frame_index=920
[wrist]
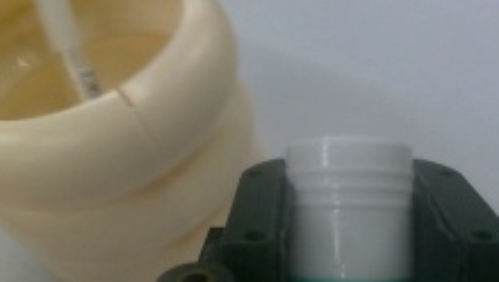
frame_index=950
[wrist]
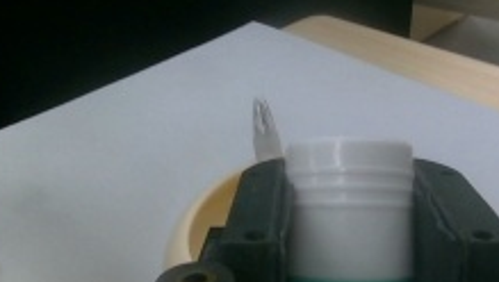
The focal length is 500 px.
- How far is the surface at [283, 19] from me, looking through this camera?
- 1100mm.
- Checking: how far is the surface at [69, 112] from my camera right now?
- That's 515mm.
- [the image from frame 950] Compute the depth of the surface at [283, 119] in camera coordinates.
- It's about 424mm away.
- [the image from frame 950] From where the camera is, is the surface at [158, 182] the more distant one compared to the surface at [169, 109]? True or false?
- false
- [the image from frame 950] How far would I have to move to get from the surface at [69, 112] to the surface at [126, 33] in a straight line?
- Best guess: 430mm.
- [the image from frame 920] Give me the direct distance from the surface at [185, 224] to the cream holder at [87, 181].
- My estimate is 40mm.
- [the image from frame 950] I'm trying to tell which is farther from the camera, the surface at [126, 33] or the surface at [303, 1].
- That would be the surface at [303, 1].
